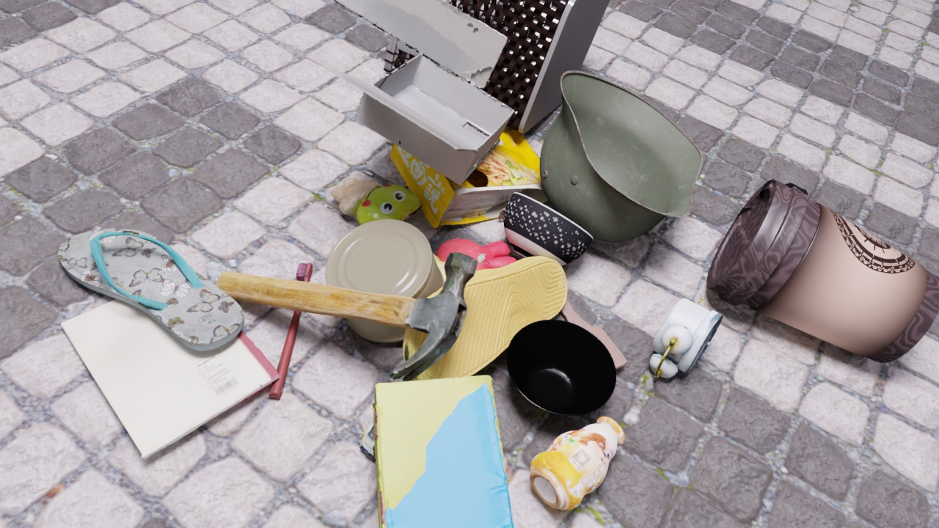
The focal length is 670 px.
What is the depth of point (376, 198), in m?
0.894
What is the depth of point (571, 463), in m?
0.663
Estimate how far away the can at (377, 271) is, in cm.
78.5
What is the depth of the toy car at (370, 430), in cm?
71.7
